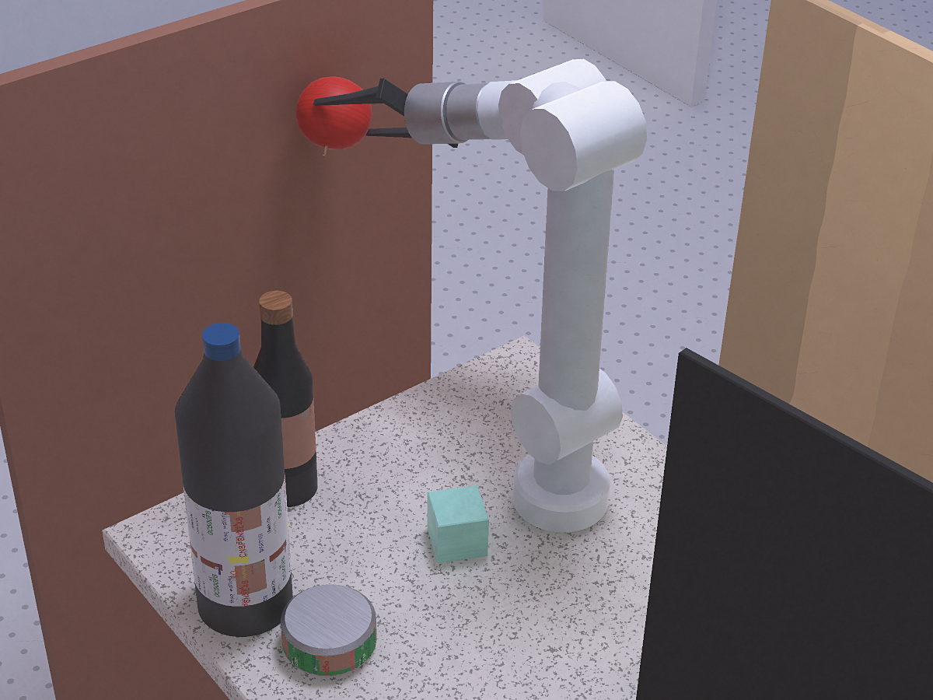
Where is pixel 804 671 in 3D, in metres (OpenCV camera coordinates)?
(0.227, 0.216, 1.110)

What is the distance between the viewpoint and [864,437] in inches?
78.26

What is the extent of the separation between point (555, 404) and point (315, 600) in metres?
0.283

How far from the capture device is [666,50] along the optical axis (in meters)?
3.768

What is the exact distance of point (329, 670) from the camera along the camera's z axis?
1.448 metres

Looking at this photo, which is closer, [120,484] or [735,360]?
[120,484]

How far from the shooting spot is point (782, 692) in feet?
3.727

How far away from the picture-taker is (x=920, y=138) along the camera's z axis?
5.718 ft

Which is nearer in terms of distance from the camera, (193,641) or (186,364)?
(193,641)

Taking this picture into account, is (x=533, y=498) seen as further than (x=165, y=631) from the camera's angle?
No

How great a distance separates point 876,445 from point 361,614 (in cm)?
78.3

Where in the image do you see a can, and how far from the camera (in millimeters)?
[328, 630], 1453 millimeters

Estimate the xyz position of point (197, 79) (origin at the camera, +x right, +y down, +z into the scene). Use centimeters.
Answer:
(-26.7, -26.8, 163.6)

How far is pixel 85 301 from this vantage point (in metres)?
1.689

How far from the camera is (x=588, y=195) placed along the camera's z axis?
1391mm

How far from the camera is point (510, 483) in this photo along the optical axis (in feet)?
5.448

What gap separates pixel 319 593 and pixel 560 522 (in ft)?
0.827

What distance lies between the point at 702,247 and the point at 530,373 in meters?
1.596
